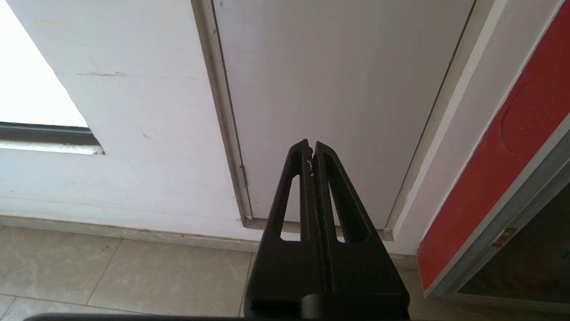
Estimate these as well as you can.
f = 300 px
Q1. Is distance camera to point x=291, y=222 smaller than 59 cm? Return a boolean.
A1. False

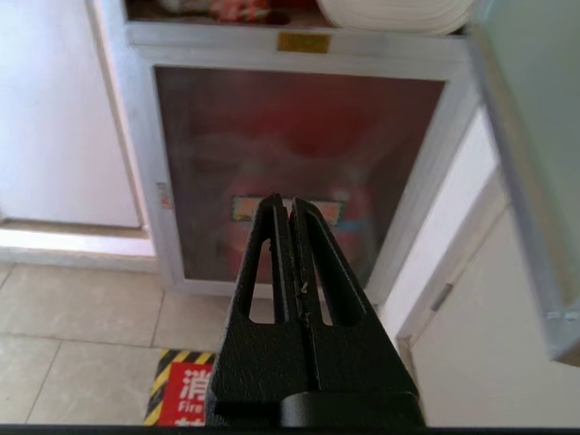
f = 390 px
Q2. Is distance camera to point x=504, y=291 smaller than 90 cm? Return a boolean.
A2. True

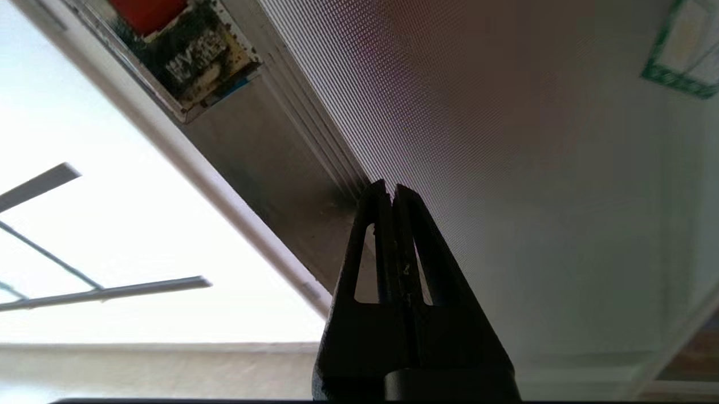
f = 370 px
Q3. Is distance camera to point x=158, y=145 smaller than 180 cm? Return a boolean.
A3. True

